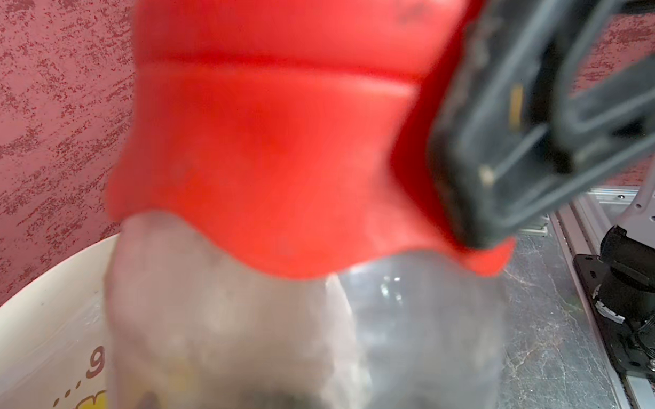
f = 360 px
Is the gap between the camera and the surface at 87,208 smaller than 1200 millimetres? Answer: Yes
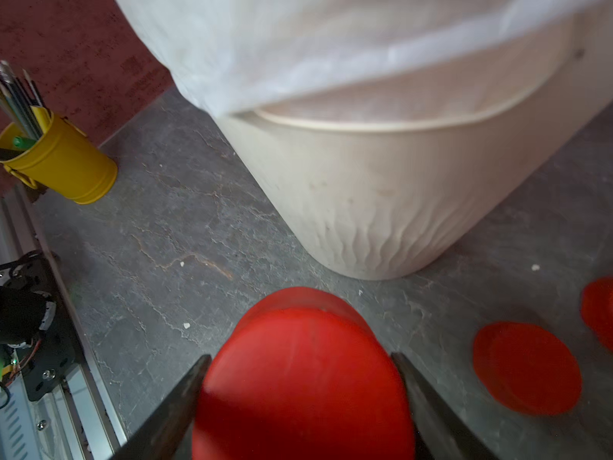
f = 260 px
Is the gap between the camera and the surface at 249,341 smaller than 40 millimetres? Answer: No
